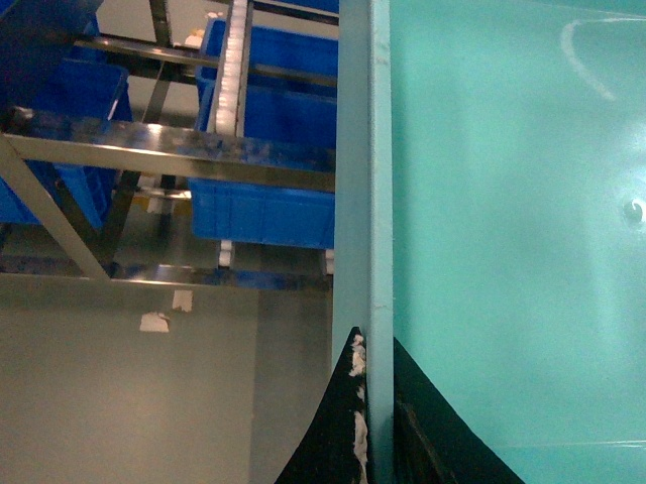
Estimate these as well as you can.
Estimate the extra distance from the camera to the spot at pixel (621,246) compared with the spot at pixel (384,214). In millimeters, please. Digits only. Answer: 125
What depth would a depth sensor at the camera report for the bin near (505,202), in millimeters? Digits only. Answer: 197
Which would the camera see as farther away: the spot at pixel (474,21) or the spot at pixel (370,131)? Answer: spot at pixel (474,21)
